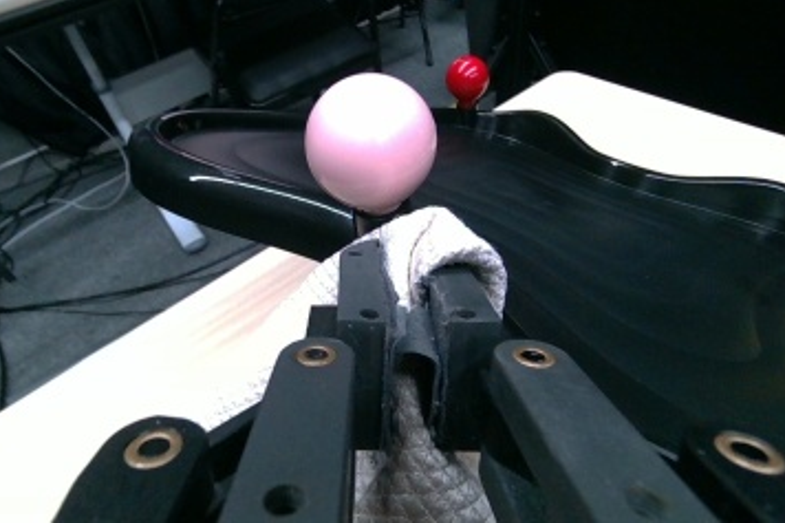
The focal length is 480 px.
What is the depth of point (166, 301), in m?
1.312
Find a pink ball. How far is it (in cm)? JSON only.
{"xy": [369, 142], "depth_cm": 9.9}
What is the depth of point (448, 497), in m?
0.083
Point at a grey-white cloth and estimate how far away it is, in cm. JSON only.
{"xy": [439, 241], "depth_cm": 10.1}
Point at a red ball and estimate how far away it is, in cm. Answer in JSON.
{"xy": [466, 76], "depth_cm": 34.6}
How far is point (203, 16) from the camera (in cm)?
174.3
